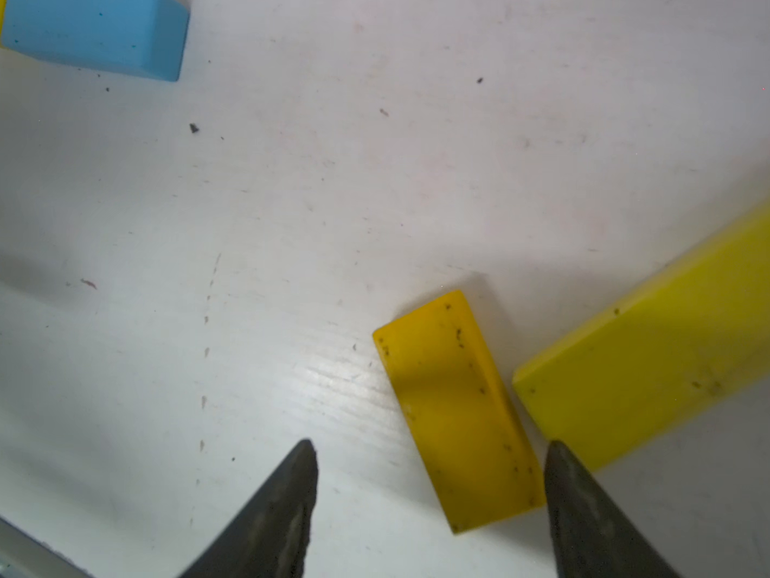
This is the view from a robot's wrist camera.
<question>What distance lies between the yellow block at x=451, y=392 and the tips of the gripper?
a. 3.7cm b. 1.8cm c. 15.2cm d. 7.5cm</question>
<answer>b. 1.8cm</answer>
